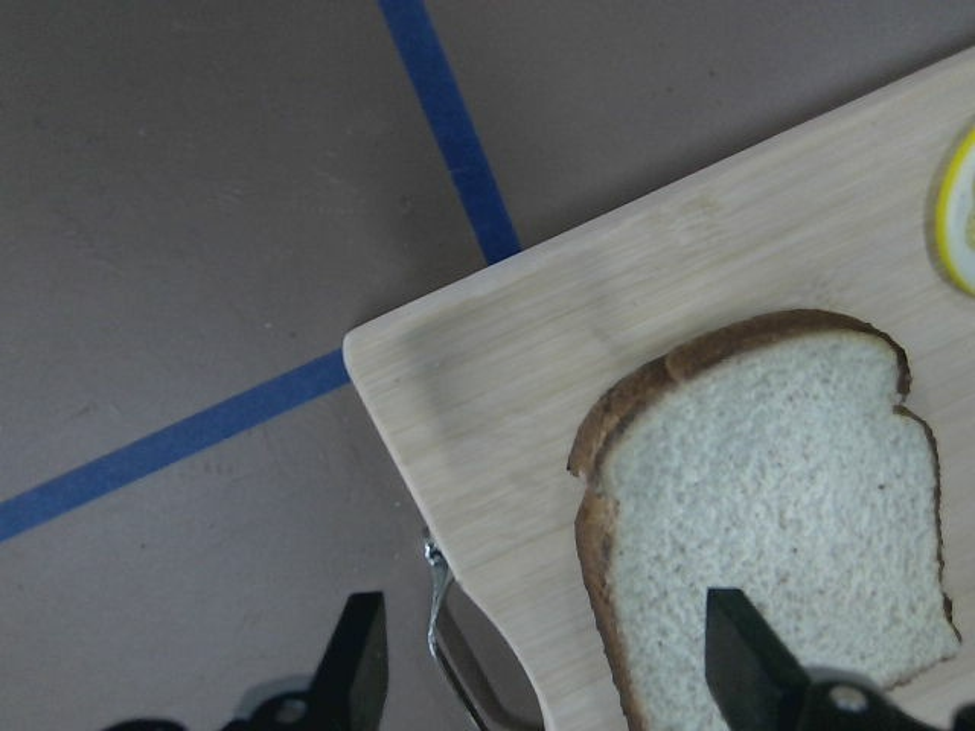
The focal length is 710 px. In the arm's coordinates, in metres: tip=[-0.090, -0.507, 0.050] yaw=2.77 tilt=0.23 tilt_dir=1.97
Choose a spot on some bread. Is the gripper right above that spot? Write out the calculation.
Bread: pixel (759, 463)
Going straight down, the gripper lands at: (508, 533)
Gap right in the image ~ 0.067 m
Gap up in the image ~ 0.021 m
Image right, in the arm's axes = (cos(yaw), sin(yaw)) = (cos(2.77), sin(2.77)) = (-0.932, 0.363)
Image up, in the arm's axes = (-sin(yaw), cos(yaw)) = (-0.363, -0.932)
Move = gap right * image right + gap up * image up = 0.067 * (-0.932, 0.363) + 0.021 * (-0.363, -0.932) = (-0.070, 0.005) m
New position = tip + move = (-0.090, -0.507) + (-0.070, 0.005) = (-0.160, -0.502) m
Length of the move = sqrt((-0.070)**2 + 0.005**2) = 0.070 m
Lined up (within 0.02 m)? 0.070 >= 0.02, so no
